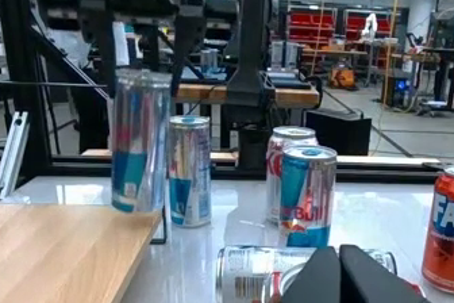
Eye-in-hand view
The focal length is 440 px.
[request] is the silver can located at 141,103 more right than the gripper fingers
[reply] No
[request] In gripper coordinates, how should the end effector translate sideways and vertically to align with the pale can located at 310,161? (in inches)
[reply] Right: 0.2 inches, down: 2.2 inches
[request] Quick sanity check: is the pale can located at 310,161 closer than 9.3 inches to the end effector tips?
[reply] No
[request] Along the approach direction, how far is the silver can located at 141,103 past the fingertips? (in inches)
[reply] 12.7 inches
